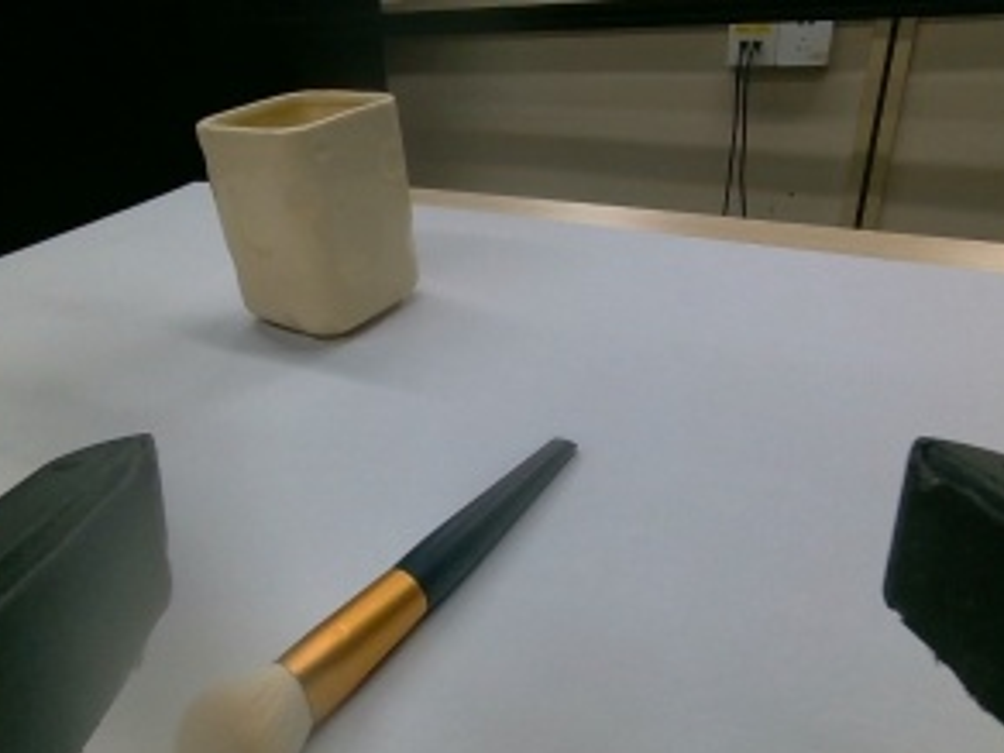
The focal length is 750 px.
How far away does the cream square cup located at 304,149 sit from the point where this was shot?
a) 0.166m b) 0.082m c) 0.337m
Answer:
c)
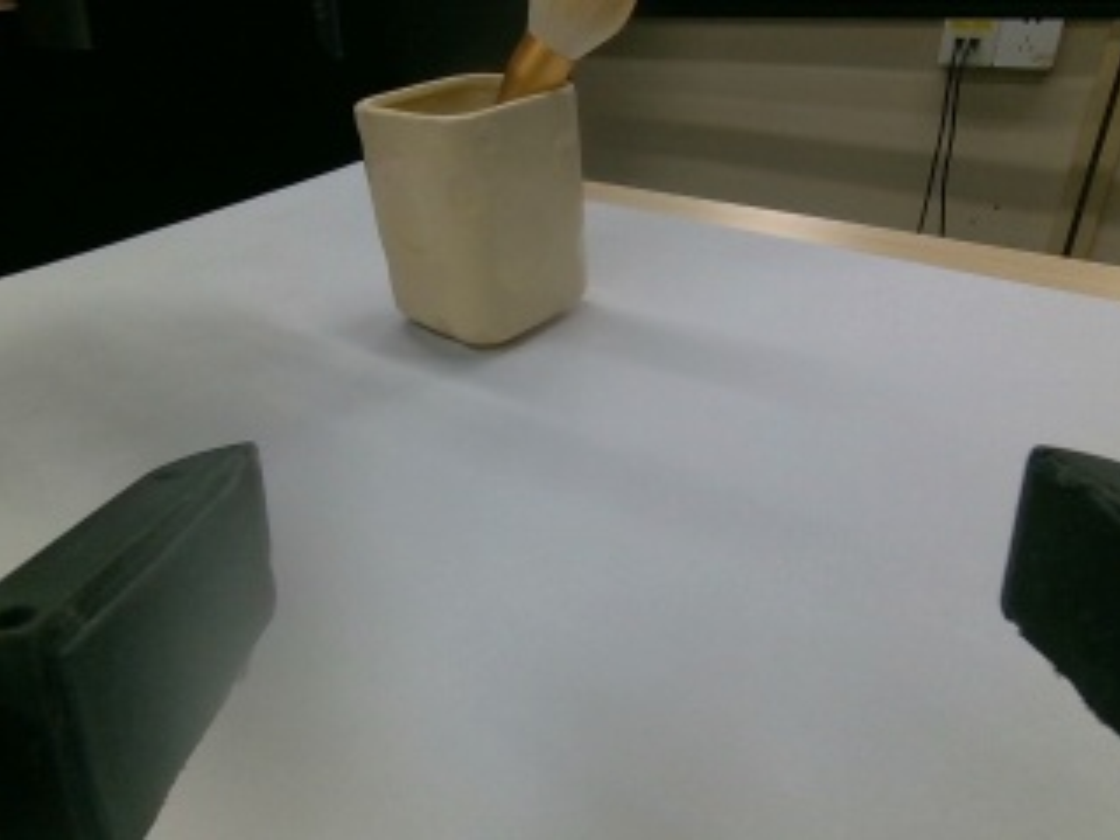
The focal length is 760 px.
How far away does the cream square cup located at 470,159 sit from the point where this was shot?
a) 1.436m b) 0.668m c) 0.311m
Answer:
c)
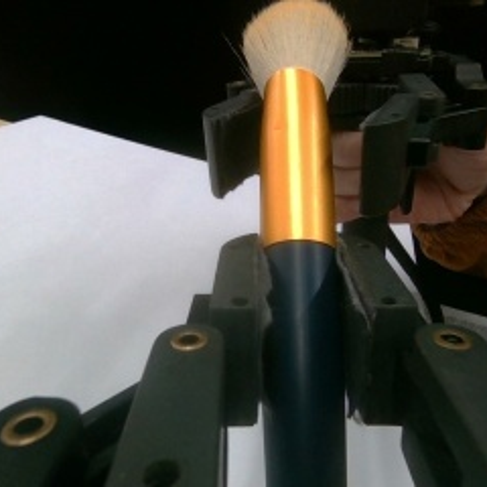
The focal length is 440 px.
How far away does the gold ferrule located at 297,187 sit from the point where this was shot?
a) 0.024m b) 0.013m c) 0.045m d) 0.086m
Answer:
d)
